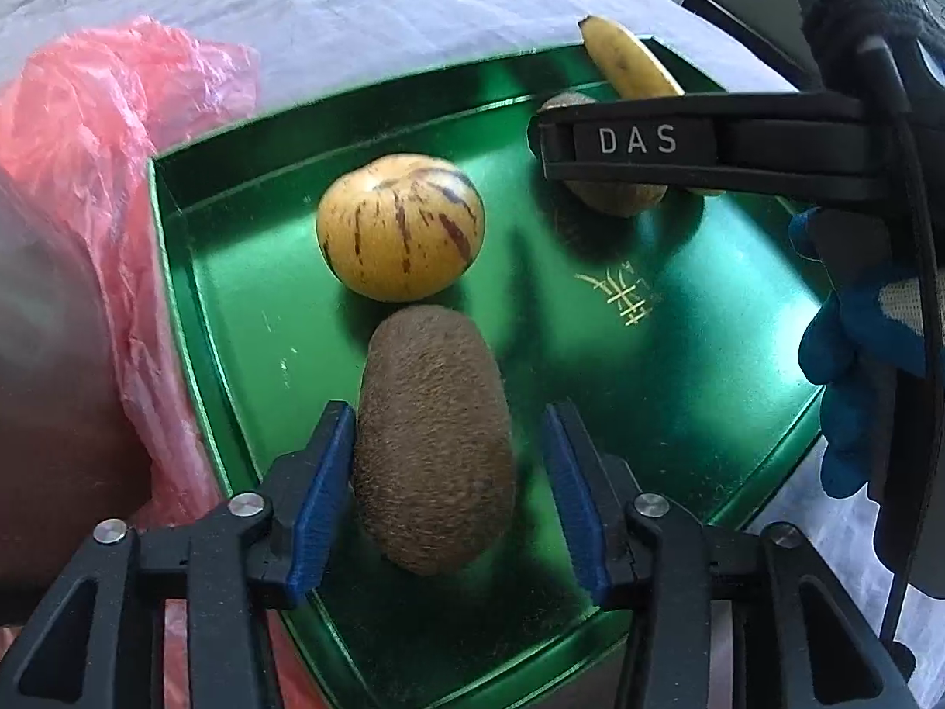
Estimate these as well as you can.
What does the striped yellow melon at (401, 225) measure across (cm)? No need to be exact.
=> Maybe 5 cm.
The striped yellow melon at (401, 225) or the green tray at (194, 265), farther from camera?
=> My answer is the green tray.
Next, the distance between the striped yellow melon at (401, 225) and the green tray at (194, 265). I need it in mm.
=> My estimate is 93 mm.
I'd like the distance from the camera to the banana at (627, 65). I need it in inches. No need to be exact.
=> I'd say 8 in.
